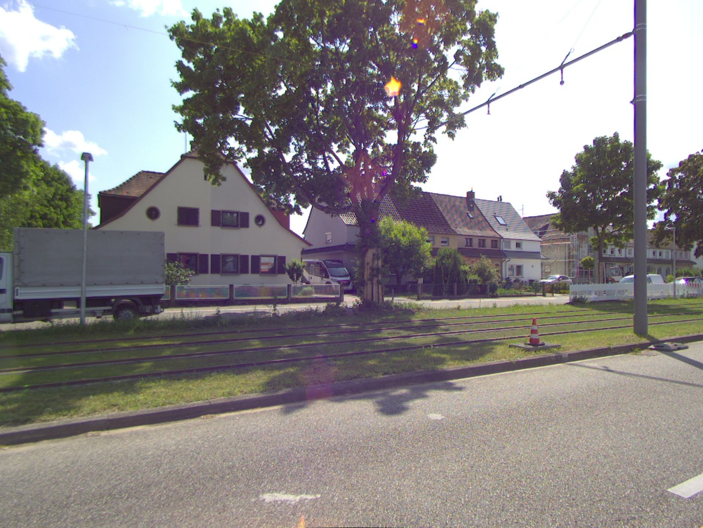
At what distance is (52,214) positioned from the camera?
1437 inches

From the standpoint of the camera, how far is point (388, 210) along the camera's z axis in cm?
4146

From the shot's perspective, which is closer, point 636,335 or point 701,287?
point 636,335

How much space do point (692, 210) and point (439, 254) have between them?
66.4 ft

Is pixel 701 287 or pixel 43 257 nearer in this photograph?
pixel 43 257

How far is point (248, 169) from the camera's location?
18557mm

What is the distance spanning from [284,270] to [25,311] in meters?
18.9

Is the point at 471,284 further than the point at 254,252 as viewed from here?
Yes

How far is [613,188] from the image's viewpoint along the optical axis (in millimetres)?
26677

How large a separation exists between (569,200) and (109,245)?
23.7 meters

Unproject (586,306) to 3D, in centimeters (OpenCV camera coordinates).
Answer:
(1071, 187, 1944)

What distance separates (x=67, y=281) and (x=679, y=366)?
1456 centimetres

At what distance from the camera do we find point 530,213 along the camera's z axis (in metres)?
61.2

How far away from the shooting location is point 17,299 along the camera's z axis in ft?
39.1

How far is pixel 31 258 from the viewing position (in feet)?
39.7

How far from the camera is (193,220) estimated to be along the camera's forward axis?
2746 cm

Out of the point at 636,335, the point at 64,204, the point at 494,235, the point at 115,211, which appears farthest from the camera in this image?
the point at 494,235

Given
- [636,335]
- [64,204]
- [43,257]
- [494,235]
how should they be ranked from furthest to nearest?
[494,235]
[64,204]
[43,257]
[636,335]

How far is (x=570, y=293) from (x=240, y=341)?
20079mm

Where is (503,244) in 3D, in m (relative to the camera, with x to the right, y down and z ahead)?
(16.78, -2.07, 47.40)

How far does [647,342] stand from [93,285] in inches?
572

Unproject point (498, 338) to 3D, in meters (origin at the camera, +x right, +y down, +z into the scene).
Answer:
(3.43, 1.66, 9.99)

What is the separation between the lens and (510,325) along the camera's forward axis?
1257 cm
